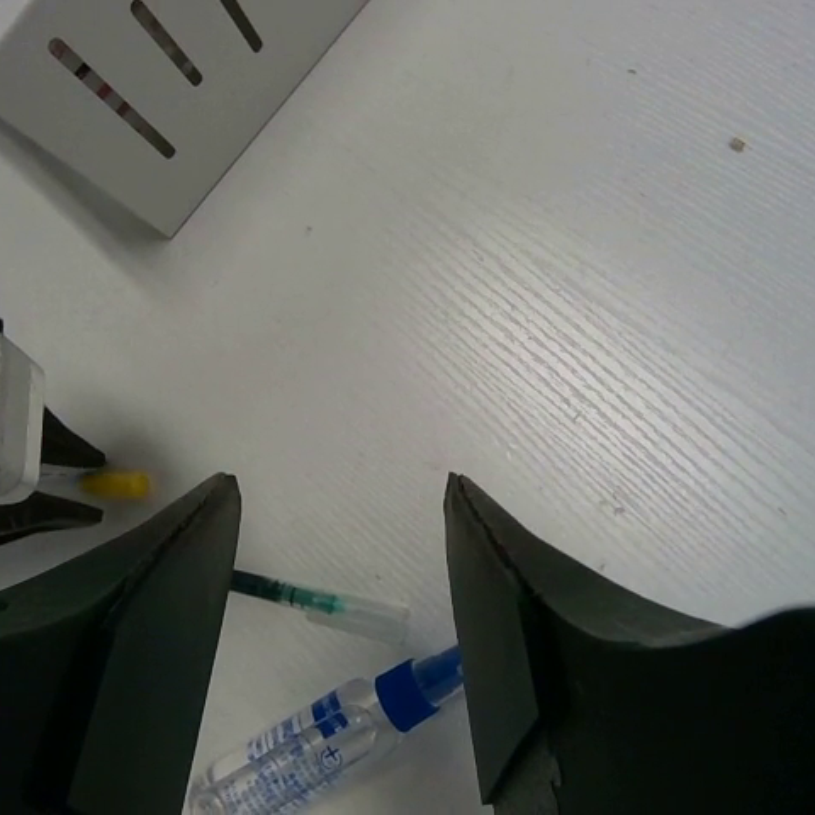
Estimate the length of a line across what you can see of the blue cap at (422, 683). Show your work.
Real span ≈ 2.0 cm
Edge pixels: (411, 660), (436, 710)
Span in pixels = √((436 − 411)² + (710 − 660)²) = 56 px
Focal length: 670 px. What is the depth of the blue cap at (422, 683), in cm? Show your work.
Depth = focal length × real span ÷ span in pixels = 670 × 2.0 ÷ 56 = 23.9 cm
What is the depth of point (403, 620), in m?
0.276
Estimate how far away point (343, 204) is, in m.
0.314
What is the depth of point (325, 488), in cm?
29.5
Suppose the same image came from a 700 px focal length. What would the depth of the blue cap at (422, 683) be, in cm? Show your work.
Depth = focal length × real span ÷ span in pixels = 700 × 2.0 ÷ 56 = 25.0 cm
